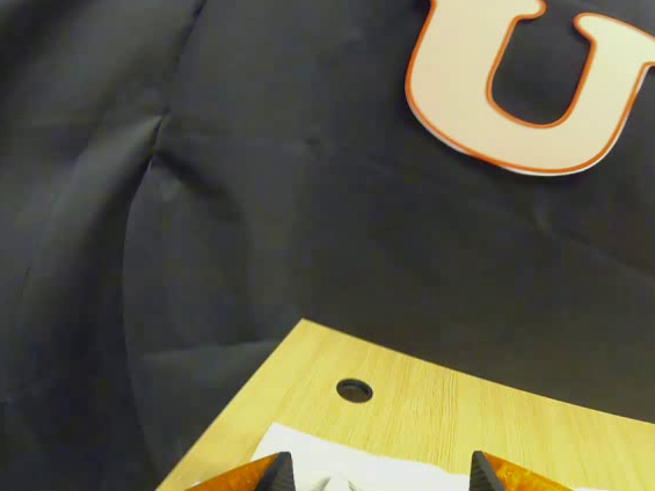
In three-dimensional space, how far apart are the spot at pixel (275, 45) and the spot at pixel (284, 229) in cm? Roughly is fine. Approx. 32 cm.
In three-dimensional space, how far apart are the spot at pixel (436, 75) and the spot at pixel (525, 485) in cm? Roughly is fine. Approx. 50 cm.
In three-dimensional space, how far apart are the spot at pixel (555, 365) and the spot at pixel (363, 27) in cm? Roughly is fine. Approx. 69 cm.
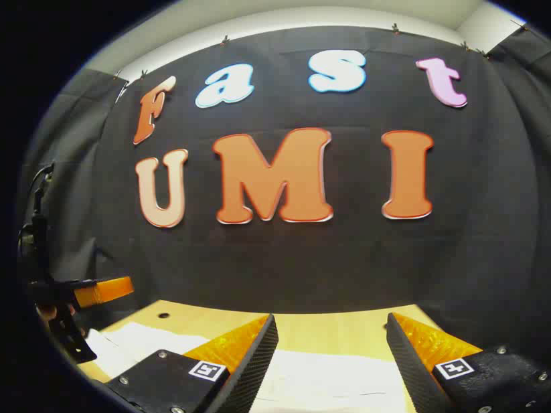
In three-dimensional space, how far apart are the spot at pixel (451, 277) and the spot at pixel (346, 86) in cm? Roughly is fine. Approx. 85 cm.
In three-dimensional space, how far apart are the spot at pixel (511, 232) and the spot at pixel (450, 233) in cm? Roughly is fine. Approx. 26 cm.
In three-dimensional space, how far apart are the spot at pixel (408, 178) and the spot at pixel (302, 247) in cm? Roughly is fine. Approx. 41 cm.
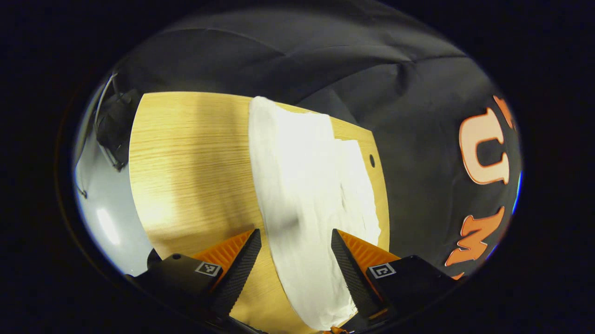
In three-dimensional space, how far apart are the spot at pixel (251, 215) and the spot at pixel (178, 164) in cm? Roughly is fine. Approx. 10 cm.
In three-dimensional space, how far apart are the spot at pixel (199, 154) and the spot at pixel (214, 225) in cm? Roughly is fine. Approx. 8 cm.
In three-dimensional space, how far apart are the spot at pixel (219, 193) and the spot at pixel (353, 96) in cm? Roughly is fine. Approx. 63 cm.
